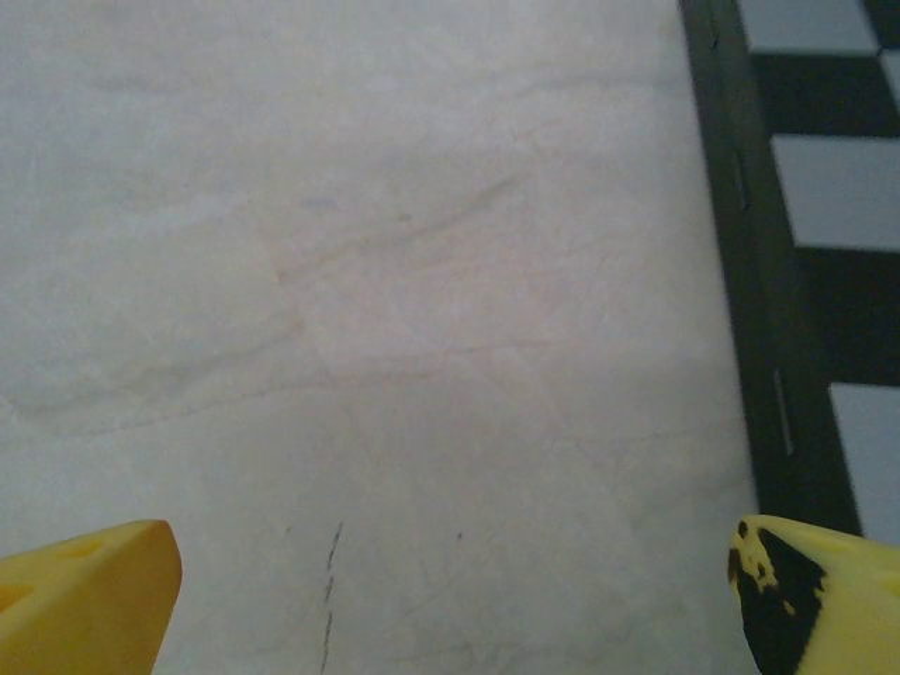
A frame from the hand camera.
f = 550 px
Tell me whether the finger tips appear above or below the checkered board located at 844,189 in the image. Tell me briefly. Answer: In the image, the finger tips are below the checkered board located at 844,189.
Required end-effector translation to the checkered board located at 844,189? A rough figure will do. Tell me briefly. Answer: I'd say 11 cm right, 4 cm up and 9 cm forward.
